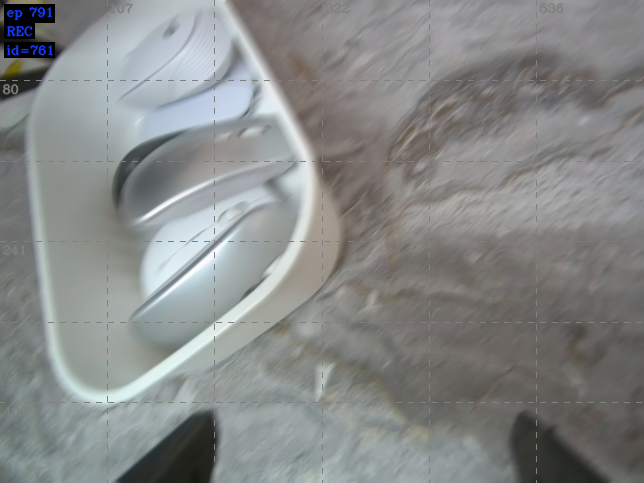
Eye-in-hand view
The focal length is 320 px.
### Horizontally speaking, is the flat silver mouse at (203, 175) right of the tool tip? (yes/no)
no

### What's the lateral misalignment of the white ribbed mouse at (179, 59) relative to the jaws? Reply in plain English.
Lining my fingers up with the white ribbed mouse at (179, 59) takes a sideways move of 11.6 cm left.

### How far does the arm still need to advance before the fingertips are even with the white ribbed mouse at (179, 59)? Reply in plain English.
Looking down the gripper's axis, the fingertips are behind the white ribbed mouse at (179, 59) by 16.1 cm.

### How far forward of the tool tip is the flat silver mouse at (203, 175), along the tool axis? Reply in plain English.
The forward distance from the fingertips along the tool axis to the flat silver mouse at (203, 175) is 10.1 cm.

